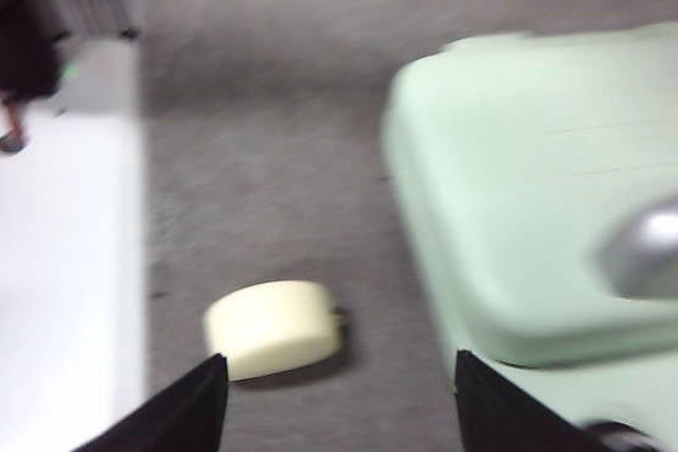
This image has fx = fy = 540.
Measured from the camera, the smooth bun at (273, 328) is 9.9 in away.
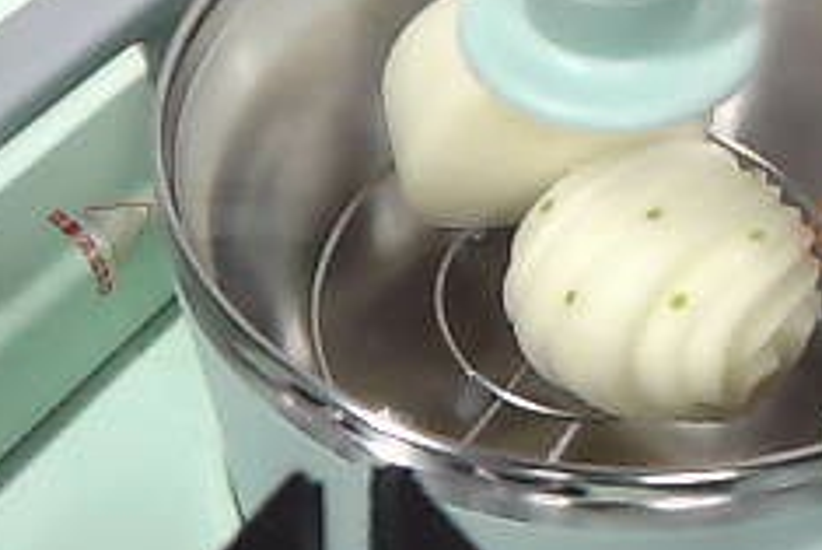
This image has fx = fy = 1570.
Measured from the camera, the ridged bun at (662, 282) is 10.7 in away.
